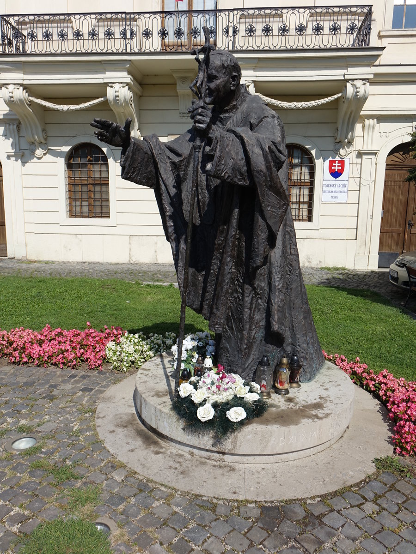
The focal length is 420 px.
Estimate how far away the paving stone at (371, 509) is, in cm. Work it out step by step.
Edge pixels: (363, 504), (376, 514)
Physical size ≈ 9.6 cm
Size in the image = √((376 - 363)² + (514 - 504)²) = 16 px
Depth = focal length · physical size / size in the image = 420 · 9.6 / 16 = 252.0 cm
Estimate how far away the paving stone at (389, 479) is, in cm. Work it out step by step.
Edge pixels: (382, 473), (394, 482)
Physical size ≈ 10.4 cm
Size in the image = √((394 - 382)² + (482 - 473)²) = 15 px
Depth = focal length · physical size / size in the image = 420 · 10.4 / 15 = 291.2 cm
